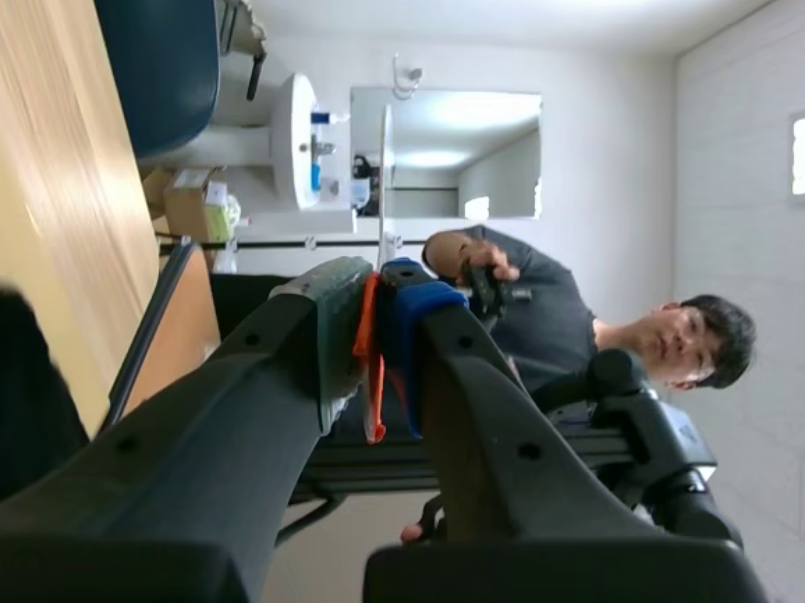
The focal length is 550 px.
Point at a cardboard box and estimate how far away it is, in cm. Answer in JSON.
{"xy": [194, 198], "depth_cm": 198.3}
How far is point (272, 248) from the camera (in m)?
2.387
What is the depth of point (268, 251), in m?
2.470
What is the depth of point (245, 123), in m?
2.407
